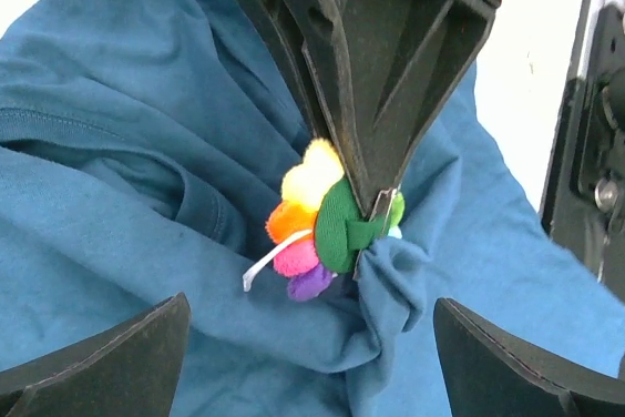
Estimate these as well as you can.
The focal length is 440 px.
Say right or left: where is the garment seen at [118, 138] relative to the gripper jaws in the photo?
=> left
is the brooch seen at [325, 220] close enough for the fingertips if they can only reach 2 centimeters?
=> no
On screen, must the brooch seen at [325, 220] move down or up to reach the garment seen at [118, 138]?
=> up
